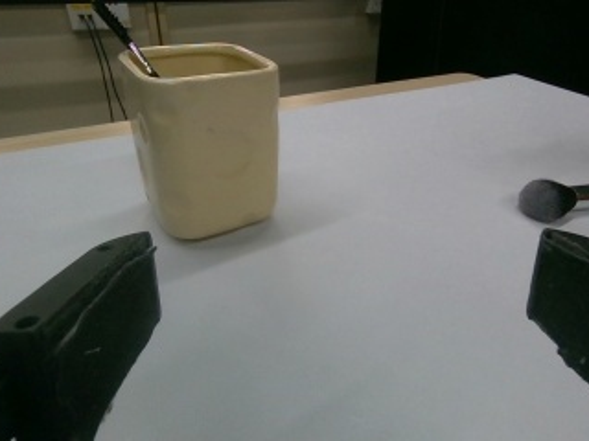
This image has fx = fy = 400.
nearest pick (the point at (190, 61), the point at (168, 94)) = the point at (168, 94)
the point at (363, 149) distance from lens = 40.1cm
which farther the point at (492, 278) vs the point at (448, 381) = the point at (492, 278)
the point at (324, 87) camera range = 182.9cm
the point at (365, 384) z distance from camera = 18.7cm
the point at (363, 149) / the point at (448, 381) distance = 25.9cm
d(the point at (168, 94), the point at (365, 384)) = 17.5cm
